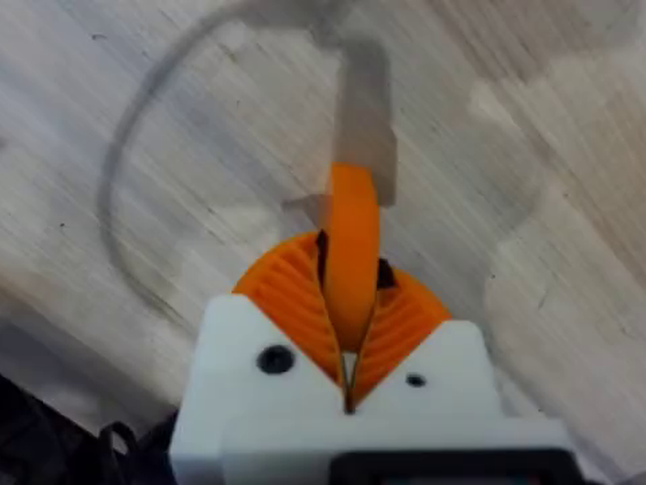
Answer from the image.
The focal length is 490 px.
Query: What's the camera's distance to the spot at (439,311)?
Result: Approximately 0.170 m
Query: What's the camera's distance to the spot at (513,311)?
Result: Approximately 0.267 m
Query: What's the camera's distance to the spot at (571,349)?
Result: Approximately 0.277 m
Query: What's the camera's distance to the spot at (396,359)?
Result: Approximately 0.155 m
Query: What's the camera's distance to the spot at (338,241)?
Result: Approximately 0.180 m
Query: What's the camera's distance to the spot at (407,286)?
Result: Approximately 0.178 m
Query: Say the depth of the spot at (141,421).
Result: Approximately 0.316 m
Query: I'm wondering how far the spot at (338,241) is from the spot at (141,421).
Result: Approximately 0.213 m
